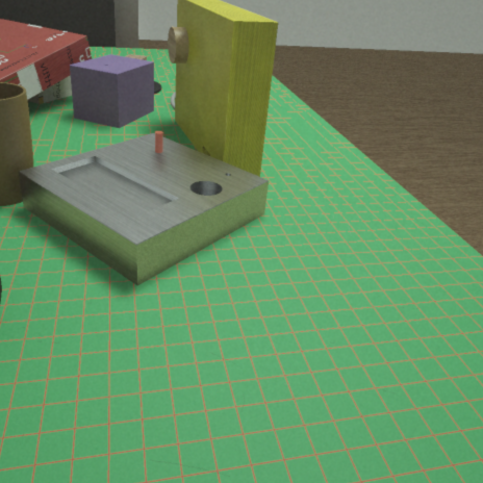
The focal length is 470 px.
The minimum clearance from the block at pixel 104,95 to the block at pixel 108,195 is 11.1cm.
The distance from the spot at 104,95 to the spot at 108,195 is 24.2cm.
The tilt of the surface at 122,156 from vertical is 90 deg.
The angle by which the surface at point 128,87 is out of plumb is 0 deg.
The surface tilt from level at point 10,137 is 89 deg.
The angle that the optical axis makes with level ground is 33 deg.
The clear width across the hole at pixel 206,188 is 2.6cm.
